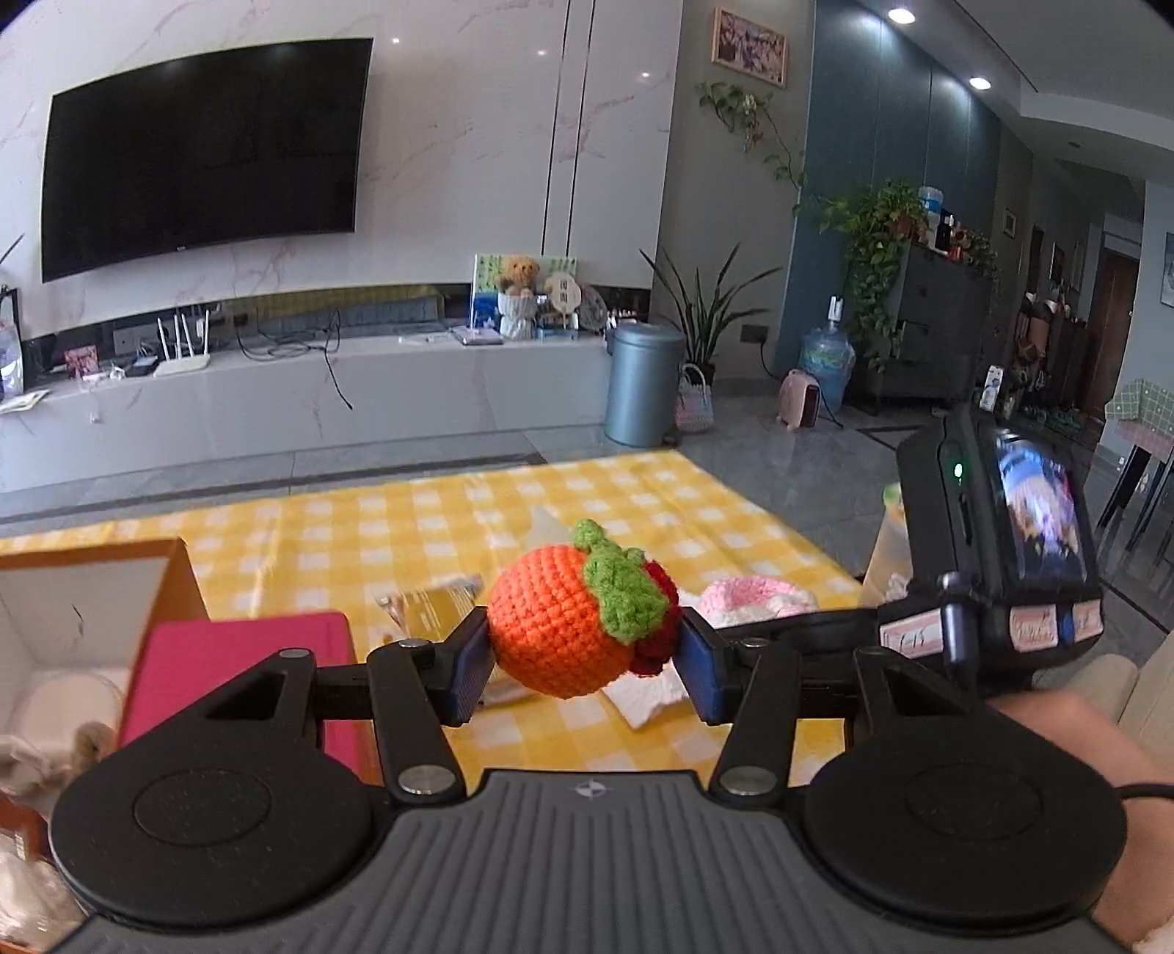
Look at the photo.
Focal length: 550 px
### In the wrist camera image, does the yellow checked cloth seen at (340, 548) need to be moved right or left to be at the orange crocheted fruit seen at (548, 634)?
right

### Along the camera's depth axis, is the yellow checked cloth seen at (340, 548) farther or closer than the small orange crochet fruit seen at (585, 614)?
farther

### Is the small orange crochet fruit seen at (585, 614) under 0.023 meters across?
no

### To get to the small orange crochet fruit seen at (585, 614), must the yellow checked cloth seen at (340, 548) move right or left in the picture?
right

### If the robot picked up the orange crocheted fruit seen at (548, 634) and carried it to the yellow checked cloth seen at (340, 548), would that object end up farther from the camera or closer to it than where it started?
farther

